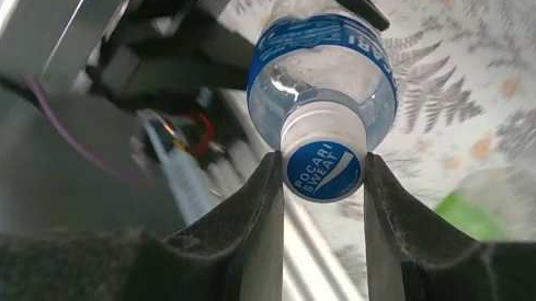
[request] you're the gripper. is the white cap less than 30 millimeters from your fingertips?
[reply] yep
